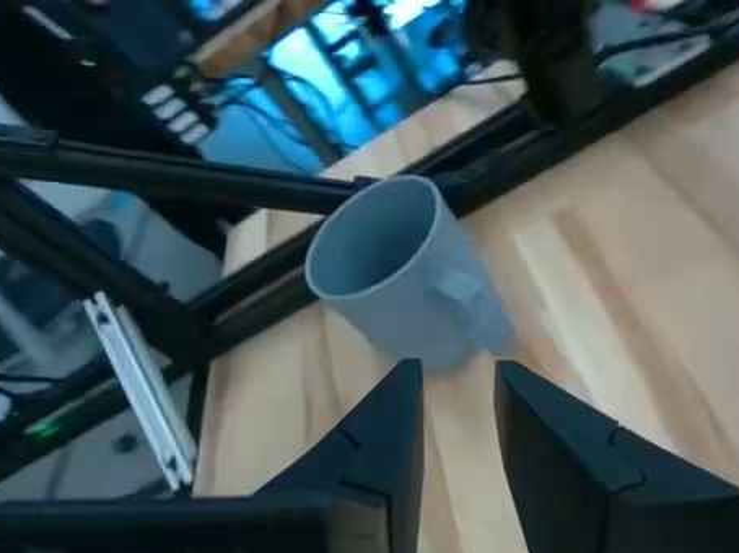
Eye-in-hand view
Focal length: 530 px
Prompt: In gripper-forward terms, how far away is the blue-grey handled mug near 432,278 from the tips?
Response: 0.15 metres.

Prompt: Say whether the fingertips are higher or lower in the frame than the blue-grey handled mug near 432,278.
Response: Lower.

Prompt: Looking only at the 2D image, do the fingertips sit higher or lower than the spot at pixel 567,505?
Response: Higher.

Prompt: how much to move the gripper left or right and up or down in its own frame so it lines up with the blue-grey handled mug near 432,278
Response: 0.01 metres left, 0.03 metres down.

